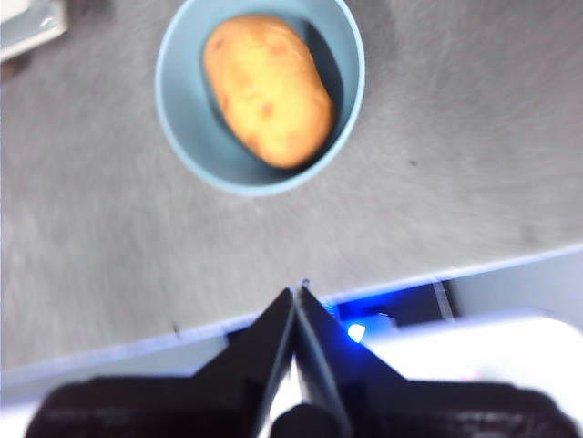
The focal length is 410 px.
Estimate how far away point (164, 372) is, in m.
0.32
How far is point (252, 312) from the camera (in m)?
0.29
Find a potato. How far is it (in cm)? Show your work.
Pixel: (268, 88)
Opposite edges: (220, 111), (316, 69)
Apparent size = sqrt((316 - 220)**2 + (111 - 69)**2) = 105 px
True size ~ 5.9 cm
Depth = focal length * true size / apparent size = 410 * 5.9 / 105 = 23.0 cm
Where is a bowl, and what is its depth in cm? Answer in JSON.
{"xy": [183, 119], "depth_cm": 24.8}
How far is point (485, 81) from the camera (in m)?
0.24
